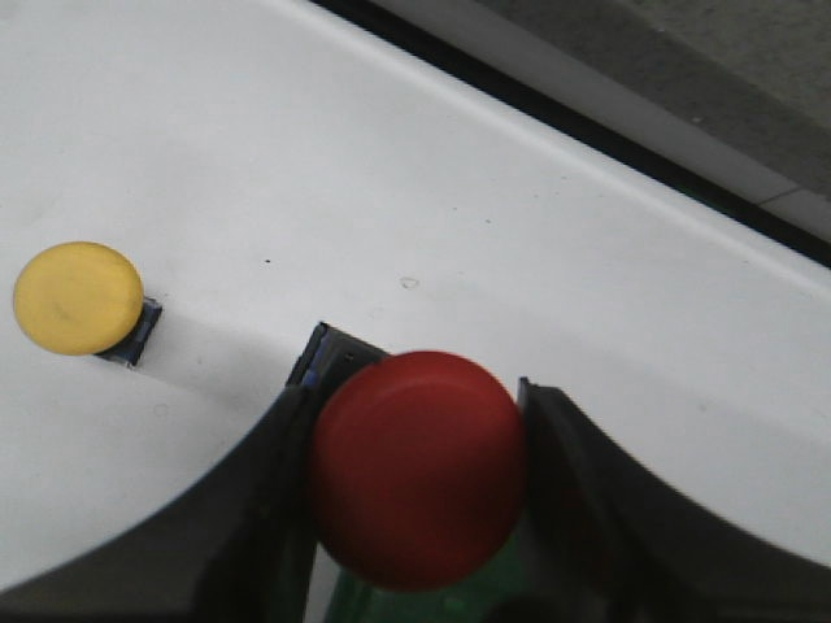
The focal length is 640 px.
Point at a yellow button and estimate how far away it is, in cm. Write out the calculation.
Position in the image: (79, 295)
Edge pixels: (78, 242), (78, 353)
Size in pixels = 353 − 242 = 111 px
Actual size ≈ 3.7 cm
Depth = focal length × actual size ÷ size in pixels = 640 × 3.7 ÷ 111 = 21.3 cm
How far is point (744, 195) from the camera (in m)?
0.382
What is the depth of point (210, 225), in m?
0.298
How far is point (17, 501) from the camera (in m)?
0.253
